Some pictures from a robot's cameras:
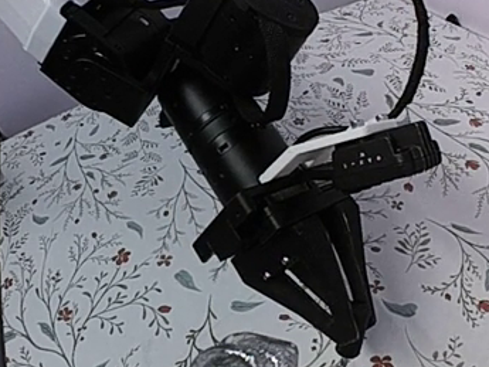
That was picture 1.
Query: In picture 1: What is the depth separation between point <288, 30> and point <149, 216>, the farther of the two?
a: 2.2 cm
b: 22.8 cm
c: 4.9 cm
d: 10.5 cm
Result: b
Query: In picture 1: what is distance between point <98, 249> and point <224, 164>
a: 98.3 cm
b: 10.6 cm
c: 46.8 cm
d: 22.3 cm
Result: d
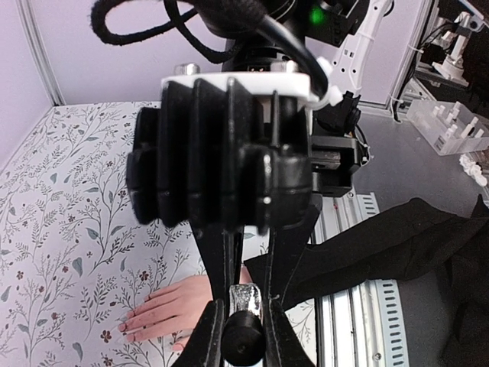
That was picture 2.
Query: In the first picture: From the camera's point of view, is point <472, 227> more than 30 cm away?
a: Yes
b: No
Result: a
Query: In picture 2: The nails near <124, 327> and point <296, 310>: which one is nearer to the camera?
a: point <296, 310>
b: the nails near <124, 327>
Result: b
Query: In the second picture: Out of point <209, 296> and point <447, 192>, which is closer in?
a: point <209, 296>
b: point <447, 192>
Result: a
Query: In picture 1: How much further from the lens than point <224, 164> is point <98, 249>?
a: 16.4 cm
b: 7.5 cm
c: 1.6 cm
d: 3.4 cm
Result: a
